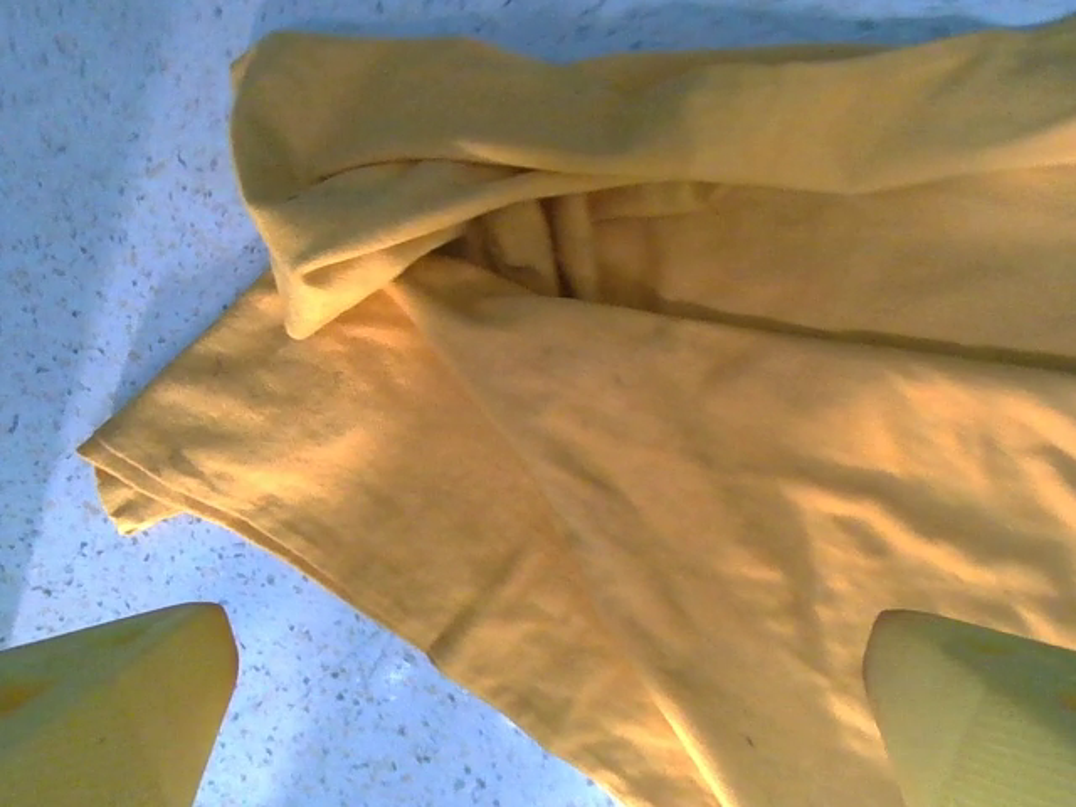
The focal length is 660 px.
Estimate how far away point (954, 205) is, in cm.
20.3
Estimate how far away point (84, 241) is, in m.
0.242
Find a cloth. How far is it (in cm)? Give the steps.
Location: (666, 377)
Endpoints: (578, 63), (578, 765)
Span in the image = 765 - 63 = 702 px
Actual span ≈ 23.4 cm
Depth = focal length · actual span / span in the image = 660 · 23.4 / 702 = 22.0 cm
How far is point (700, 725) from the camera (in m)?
0.223
